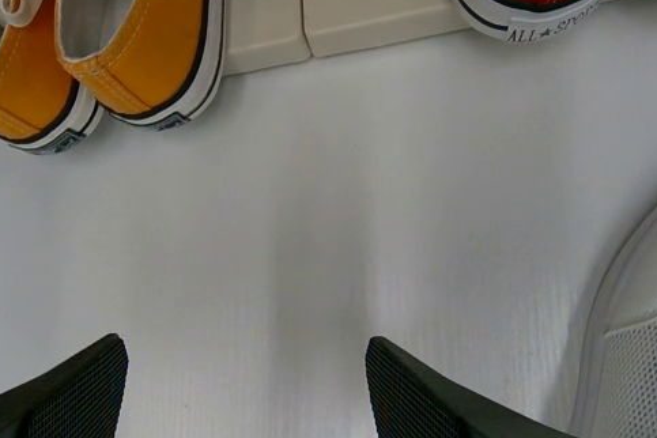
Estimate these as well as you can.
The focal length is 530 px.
gripper tip distance to the white sneaker at pixel x=638, y=347 - 158 millimetres
